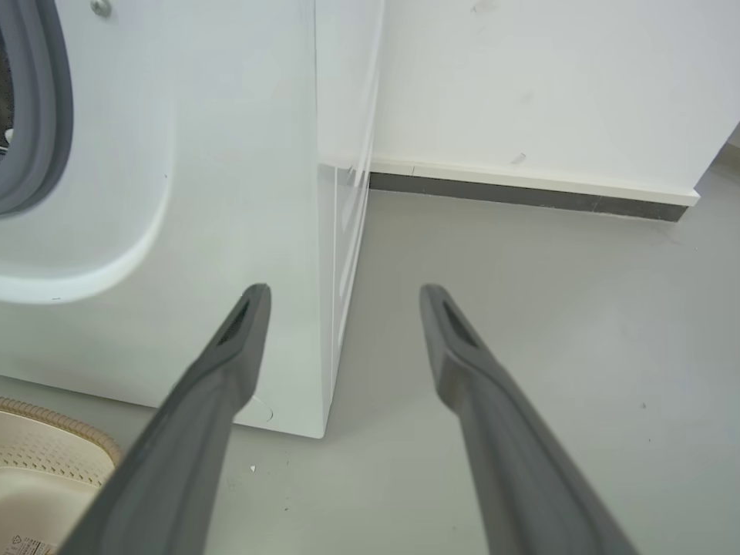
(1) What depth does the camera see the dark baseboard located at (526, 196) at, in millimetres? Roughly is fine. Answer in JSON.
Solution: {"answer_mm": 847}
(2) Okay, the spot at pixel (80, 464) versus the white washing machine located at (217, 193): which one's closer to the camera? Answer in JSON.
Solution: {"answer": "white washing machine located at (217, 193)"}
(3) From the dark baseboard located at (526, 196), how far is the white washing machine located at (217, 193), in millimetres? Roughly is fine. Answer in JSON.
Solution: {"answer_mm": 780}
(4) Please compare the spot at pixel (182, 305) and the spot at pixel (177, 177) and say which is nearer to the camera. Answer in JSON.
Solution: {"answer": "spot at pixel (177, 177)"}
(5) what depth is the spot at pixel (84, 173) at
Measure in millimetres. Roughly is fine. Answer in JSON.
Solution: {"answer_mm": 226}
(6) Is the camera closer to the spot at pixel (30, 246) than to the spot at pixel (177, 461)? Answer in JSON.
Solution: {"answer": false}
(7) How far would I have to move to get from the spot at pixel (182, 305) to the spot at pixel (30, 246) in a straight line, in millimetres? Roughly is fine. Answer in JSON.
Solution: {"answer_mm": 141}
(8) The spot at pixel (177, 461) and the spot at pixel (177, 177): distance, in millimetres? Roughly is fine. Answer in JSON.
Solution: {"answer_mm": 176}
